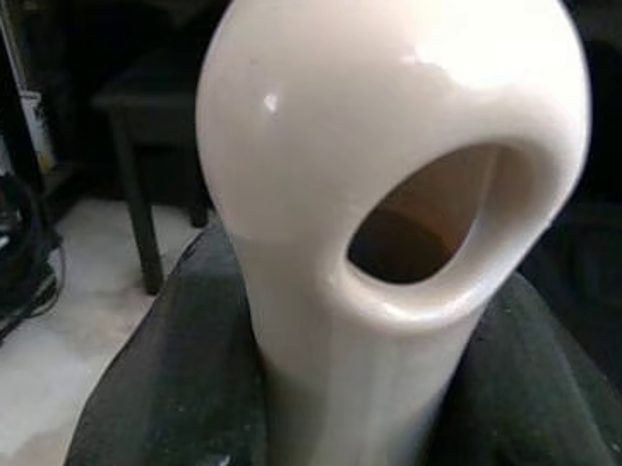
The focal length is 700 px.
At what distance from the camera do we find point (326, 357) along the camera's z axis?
6.2cm

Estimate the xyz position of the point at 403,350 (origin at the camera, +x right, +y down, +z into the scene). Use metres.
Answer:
(0.008, 0.010, 0.062)

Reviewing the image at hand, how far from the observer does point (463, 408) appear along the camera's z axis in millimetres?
72

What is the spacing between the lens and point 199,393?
0.064m

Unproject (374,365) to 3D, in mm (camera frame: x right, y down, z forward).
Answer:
(6, 12, 62)

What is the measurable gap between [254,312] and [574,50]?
0.037 m

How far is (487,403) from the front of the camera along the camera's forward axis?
6.9cm

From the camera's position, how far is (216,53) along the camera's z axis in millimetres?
61

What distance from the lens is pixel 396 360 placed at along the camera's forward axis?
6.2cm

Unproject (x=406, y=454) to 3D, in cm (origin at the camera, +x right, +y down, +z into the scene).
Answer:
(1.0, 2.3, 7.6)

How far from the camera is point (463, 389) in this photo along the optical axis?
73 mm

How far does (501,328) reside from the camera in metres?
0.074

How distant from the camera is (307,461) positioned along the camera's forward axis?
0.246ft
